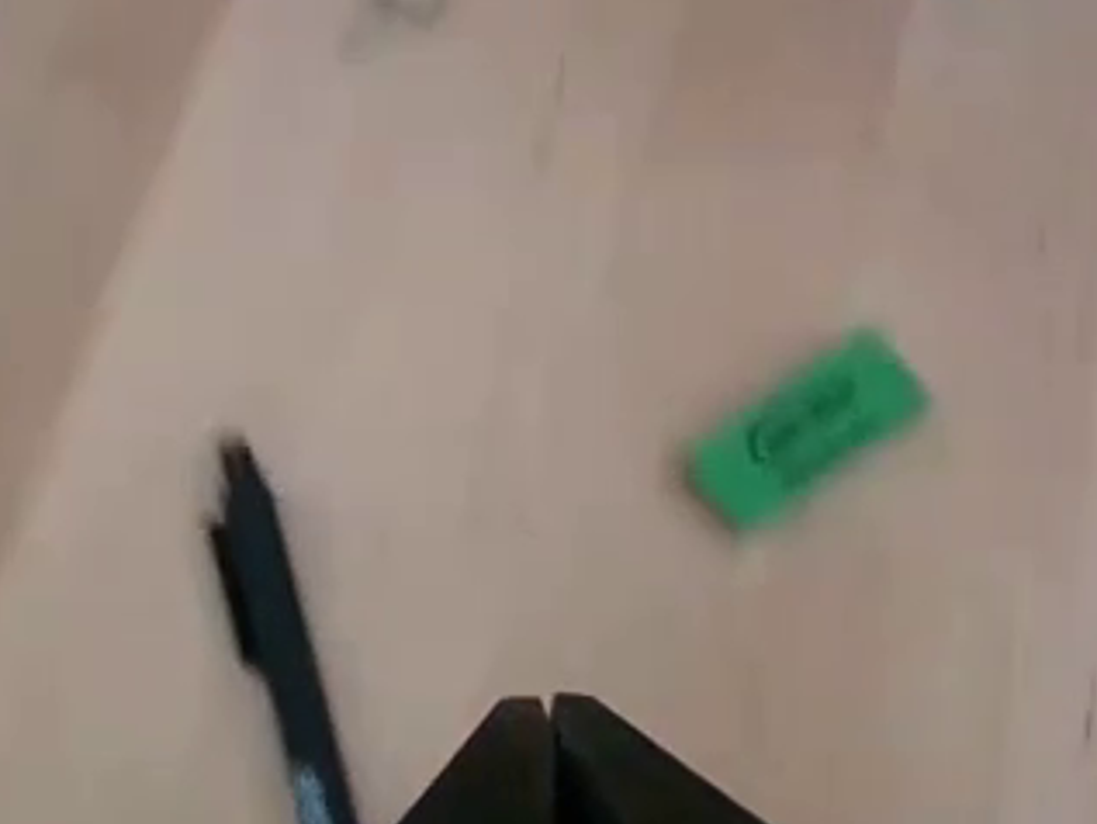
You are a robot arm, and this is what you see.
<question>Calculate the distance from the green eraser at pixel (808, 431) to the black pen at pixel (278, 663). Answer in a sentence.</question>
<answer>They're about 4.4 in apart.</answer>
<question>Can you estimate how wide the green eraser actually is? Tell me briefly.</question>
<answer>About 0.8 in.</answer>
